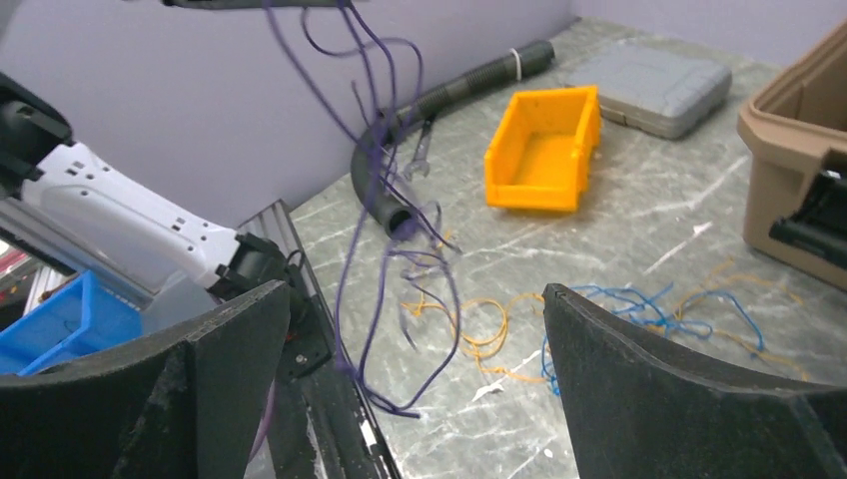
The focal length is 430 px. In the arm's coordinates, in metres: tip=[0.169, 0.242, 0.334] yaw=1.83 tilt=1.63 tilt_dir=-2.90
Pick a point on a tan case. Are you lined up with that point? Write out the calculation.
Tan case: pixel (807, 89)
Spot straight below the gripper: below the picture
Offset right in the picture ≈ 0.276 m
Offset up in the picture ≈ 0.243 m
Picture right, in the arm's axes = (cos(yaw), sin(yaw)) = (cos(1.83), sin(1.83)) = (-0.256, 0.967)
Picture up, in the arm's axes = (-sin(yaw), cos(yaw)) = (-0.967, -0.256)
Move = offset right · picture right + offset up · picture up = 0.276 · (-0.256, 0.967) + 0.243 · (-0.967, -0.256) = (-0.306, 0.205) m
Goal = tip + move = (0.169, 0.242) + (-0.306, 0.205) = (-0.137, 0.447) m
Distance to move = √((-0.306)² + 0.205²) = 0.368 m
Lined up (within 0.02 m)? 0.368 ≥ 0.02, so no
